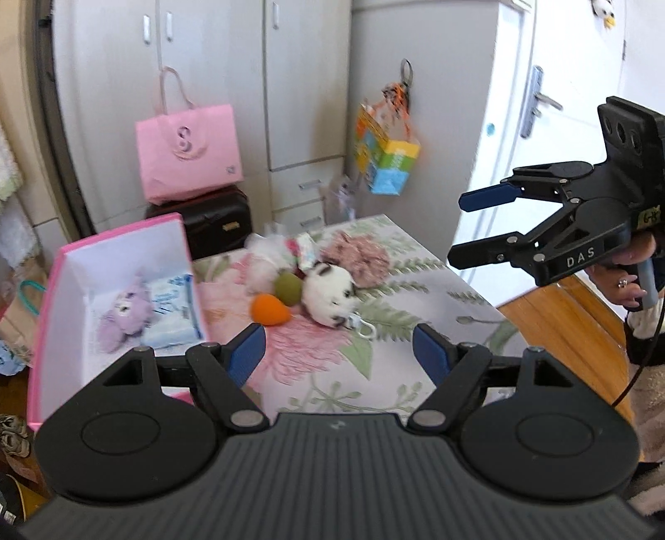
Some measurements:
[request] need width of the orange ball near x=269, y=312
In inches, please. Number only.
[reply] 2.0
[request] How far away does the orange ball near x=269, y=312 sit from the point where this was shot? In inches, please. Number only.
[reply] 15.1
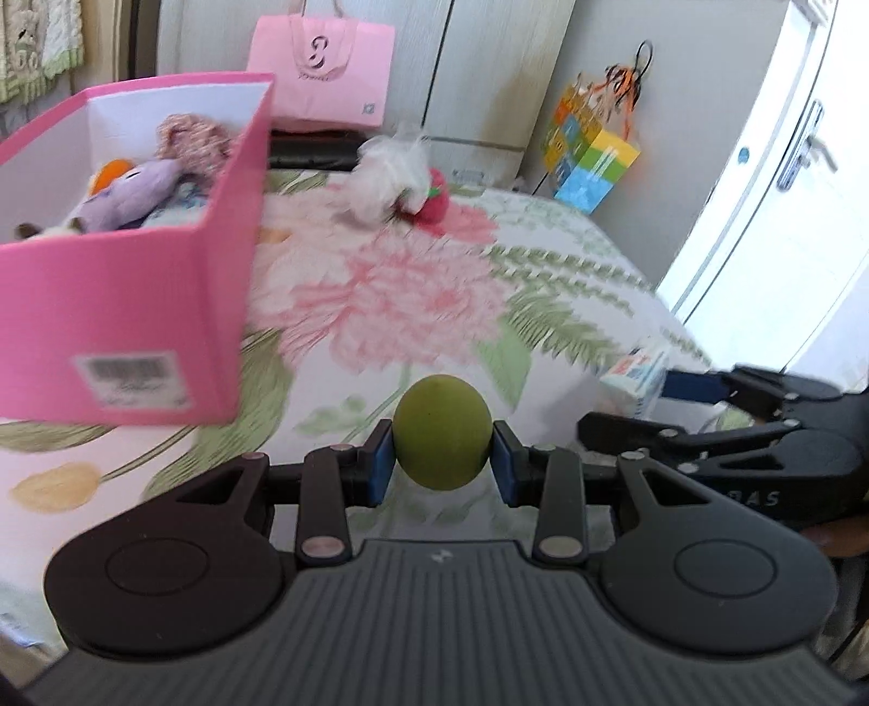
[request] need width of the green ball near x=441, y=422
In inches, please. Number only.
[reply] 1.3
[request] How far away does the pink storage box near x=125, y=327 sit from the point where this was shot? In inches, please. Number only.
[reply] 4.6
